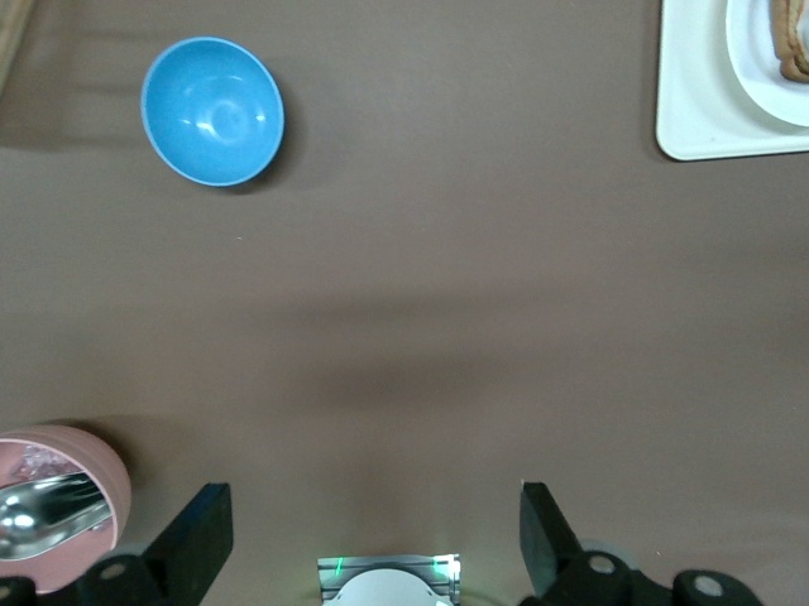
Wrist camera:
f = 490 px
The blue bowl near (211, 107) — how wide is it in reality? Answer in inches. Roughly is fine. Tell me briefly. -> The width of the blue bowl near (211, 107) is 5 in.
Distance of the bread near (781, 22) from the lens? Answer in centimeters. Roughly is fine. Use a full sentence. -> From the viewpoint of this photo, the bread near (781, 22) is 48 cm away.
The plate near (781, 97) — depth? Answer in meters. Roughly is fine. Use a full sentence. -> Relative to the camera, the plate near (781, 97) sits at a depth of 0.51 m.
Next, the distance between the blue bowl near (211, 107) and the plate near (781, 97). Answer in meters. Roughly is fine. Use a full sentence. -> A straight line from the blue bowl near (211, 107) to the plate near (781, 97) would be 0.60 m long.
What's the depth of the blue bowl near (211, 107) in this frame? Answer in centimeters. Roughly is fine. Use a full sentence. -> Along the camera's viewing axis, the blue bowl near (211, 107) is 50 cm out.
